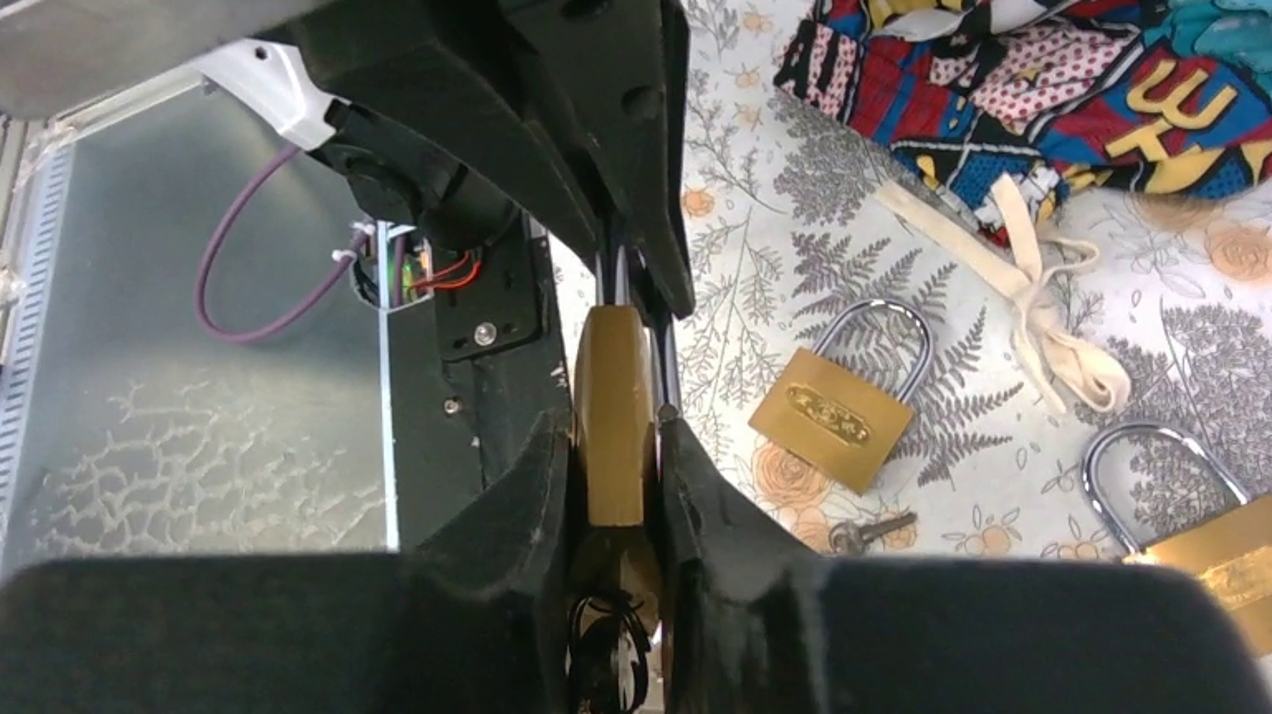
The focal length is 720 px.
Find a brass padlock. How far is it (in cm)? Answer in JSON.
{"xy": [831, 417], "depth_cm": 35.8}
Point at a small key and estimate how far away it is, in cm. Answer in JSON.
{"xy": [854, 536], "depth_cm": 35.1}
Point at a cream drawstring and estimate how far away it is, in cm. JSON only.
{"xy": [1084, 366], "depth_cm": 33.6}
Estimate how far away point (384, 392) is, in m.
0.467
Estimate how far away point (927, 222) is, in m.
0.390
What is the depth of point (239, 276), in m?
0.552
